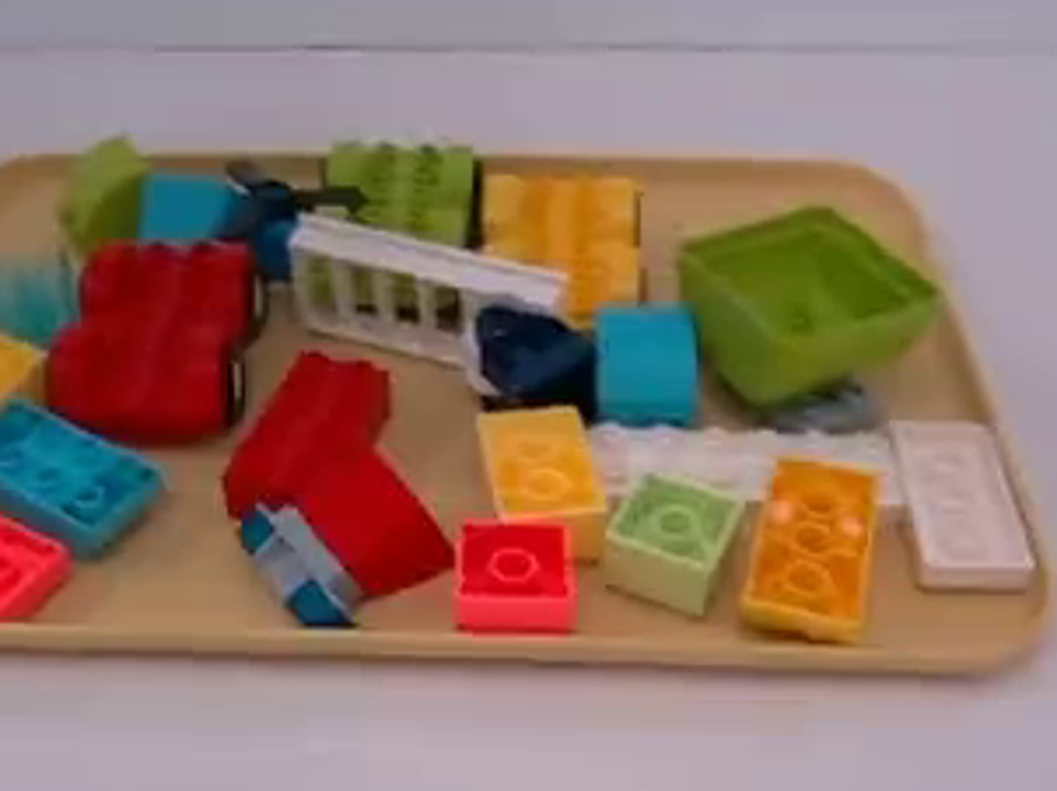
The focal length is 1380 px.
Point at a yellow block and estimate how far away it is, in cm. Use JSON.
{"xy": [817, 519], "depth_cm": 39.9}
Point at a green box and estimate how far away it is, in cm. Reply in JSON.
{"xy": [817, 334], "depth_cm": 41.8}
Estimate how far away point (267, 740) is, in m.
0.376
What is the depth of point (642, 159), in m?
0.563
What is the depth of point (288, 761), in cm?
37.1
